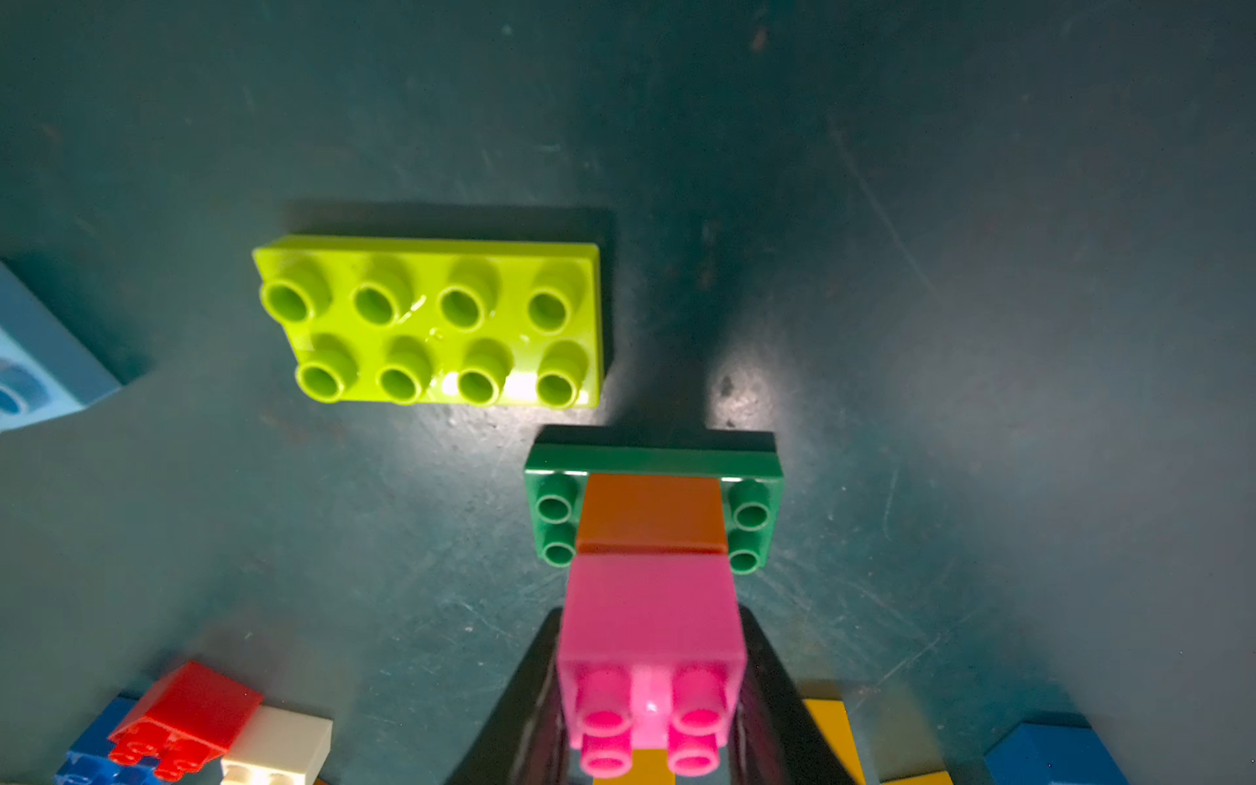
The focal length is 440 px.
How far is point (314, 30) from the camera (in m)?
0.075
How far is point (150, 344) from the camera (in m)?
0.107
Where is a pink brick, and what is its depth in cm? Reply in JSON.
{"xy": [649, 625], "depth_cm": 7.9}
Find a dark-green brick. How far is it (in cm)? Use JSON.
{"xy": [653, 459], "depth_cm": 11.0}
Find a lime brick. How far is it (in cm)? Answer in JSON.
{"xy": [428, 318], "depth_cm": 8.8}
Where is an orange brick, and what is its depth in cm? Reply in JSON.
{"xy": [649, 511], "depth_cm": 9.8}
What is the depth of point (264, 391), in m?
0.112
